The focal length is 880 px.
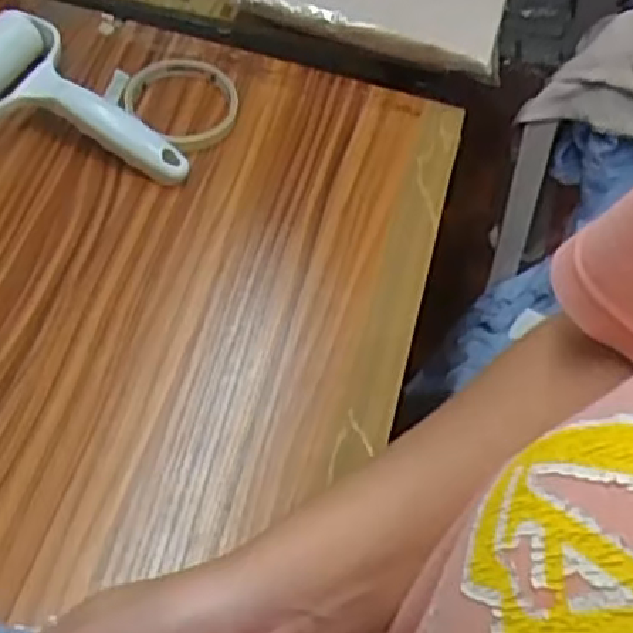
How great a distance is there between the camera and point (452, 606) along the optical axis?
20.6 cm

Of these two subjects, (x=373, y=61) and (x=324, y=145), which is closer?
(x=324, y=145)

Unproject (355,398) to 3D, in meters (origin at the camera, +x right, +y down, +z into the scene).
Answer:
(0.023, 0.049, 0.538)

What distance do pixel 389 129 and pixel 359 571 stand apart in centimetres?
41.6

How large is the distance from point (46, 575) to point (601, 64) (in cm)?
82.4

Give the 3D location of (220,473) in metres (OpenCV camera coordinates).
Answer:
(-0.054, 0.089, 0.501)

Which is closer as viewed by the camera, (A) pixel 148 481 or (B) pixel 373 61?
(A) pixel 148 481

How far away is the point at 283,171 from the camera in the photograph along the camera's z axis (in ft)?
2.092

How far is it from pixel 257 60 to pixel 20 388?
327 mm

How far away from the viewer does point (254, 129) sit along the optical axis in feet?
2.129

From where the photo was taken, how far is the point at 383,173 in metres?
0.638

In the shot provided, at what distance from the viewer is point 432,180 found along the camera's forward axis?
25.13 inches

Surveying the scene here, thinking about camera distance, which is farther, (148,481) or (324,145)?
(324,145)

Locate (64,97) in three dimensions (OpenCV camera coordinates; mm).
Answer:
(-173, -150, 586)

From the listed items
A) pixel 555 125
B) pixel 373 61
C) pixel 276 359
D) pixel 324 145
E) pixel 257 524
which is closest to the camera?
pixel 257 524

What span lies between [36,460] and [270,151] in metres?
0.281

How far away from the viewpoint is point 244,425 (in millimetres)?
521

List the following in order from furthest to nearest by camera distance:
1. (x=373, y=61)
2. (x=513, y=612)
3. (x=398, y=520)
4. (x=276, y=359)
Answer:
(x=373, y=61)
(x=276, y=359)
(x=398, y=520)
(x=513, y=612)

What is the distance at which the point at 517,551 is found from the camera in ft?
0.628

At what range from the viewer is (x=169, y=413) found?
1.706ft

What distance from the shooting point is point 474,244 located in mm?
1735

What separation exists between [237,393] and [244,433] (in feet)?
0.087

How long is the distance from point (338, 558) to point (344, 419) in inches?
8.46
